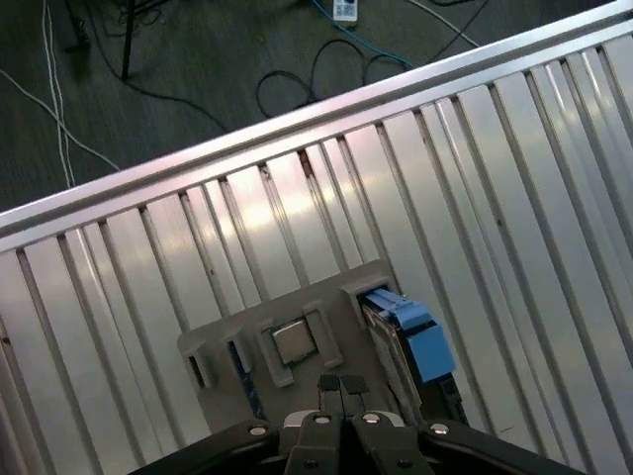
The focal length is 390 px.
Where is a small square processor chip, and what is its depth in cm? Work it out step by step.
Position in the image: (295, 341)
Edge pixels: (286, 324), (301, 359)
Span in pixels = √((301 - 286)² + (359 - 324)²) = 38 px
True span ≈ 3.4 cm
Depth = focal length × true span / span in pixels = 390 × 3.4 / 38 = 34.9 cm
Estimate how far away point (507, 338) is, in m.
0.38
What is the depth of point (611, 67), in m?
0.39
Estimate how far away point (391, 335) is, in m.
0.23
